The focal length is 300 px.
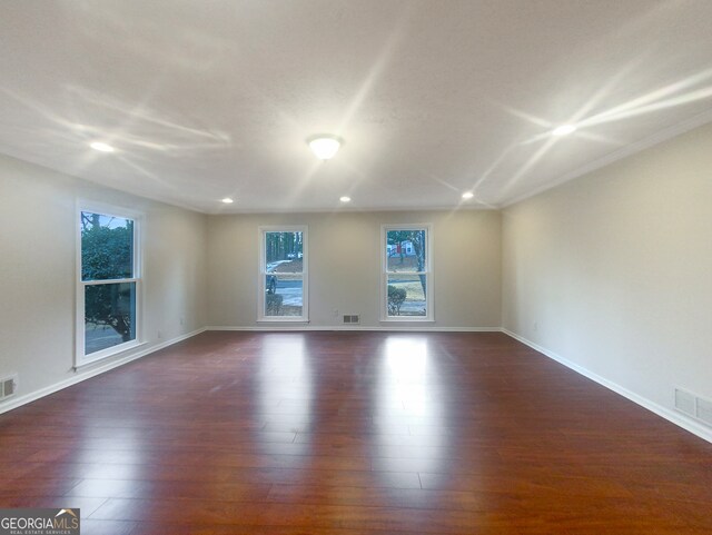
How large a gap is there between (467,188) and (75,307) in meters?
5.06

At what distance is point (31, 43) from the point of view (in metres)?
1.43

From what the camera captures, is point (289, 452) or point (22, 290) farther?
point (22, 290)

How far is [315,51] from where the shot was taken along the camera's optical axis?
1492 mm

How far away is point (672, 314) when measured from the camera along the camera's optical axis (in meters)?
2.48

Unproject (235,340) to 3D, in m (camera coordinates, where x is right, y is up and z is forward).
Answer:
(-2.10, -1.28, 5.25)

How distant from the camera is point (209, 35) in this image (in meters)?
1.38

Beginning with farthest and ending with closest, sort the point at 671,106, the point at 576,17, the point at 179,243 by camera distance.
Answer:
the point at 179,243
the point at 671,106
the point at 576,17

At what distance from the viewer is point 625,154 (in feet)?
9.43

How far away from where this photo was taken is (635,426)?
7.94 ft

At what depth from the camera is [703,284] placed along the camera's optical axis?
2.26 meters

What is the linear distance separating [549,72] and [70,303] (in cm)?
473

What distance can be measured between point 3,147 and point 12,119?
0.79 metres

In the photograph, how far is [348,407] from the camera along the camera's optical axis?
2.76 metres

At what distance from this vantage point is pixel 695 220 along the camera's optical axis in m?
2.31

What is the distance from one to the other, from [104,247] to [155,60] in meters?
3.27

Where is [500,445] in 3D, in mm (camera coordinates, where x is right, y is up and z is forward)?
(1046, -1293, 2188)

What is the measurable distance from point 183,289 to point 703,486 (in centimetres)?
631

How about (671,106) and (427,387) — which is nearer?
(671,106)

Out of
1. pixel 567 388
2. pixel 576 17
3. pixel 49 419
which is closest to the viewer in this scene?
pixel 576 17

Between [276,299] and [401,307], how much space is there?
2.54 meters

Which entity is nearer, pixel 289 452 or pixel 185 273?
pixel 289 452

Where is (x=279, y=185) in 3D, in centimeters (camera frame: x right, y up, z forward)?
(-102, 110, 403)
